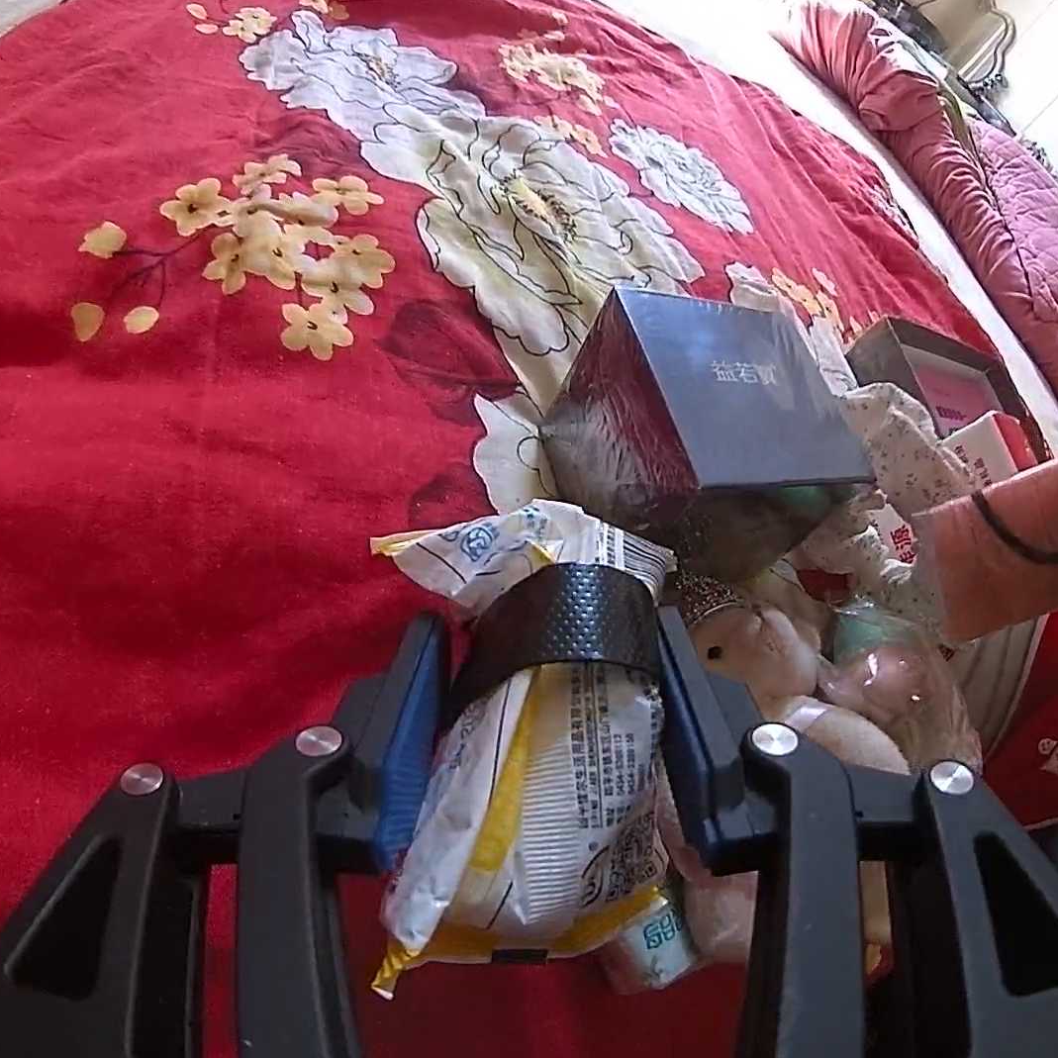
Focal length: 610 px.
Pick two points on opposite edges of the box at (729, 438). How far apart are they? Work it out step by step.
True size ≈ 9.6 cm
Edge pixels: (579, 352), (839, 501)
Size in the image = √((839 − 579)² + (501 − 352)²) = 300 px
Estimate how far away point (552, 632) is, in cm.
9.4
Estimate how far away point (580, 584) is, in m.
0.10
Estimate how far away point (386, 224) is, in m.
0.22
